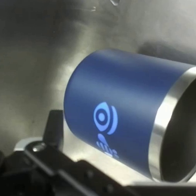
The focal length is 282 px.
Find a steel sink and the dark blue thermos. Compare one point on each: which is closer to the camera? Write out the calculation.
Steel sink: at (16, 24), depth ~ 29.9 cm
Dark blue thermos: at (121, 104), depth ~ 21.9 cm
Comparison: 21.9 < 29.9
Closer to the camera: dark blue thermos
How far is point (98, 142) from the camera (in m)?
0.245
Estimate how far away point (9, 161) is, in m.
0.113
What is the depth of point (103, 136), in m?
0.235
